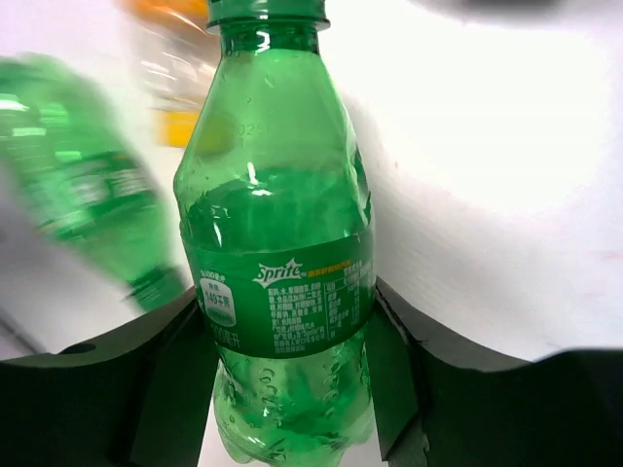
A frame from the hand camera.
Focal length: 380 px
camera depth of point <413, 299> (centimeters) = 22.7
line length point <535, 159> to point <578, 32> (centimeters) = 6.2
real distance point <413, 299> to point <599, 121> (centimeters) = 13.2
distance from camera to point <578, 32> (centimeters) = 18.5
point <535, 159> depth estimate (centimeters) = 19.8
